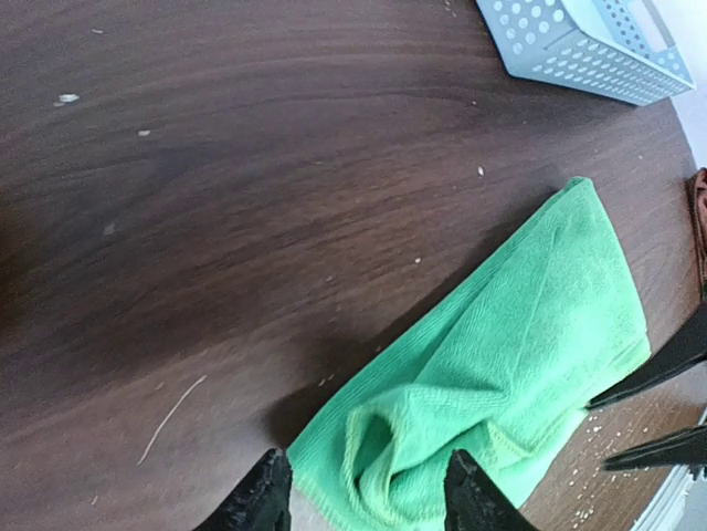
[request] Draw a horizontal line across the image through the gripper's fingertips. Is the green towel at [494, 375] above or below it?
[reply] above
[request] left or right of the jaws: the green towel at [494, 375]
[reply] right
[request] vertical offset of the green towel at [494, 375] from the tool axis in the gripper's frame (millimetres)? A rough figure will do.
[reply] 33mm down
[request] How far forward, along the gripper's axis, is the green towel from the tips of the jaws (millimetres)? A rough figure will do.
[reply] 80mm
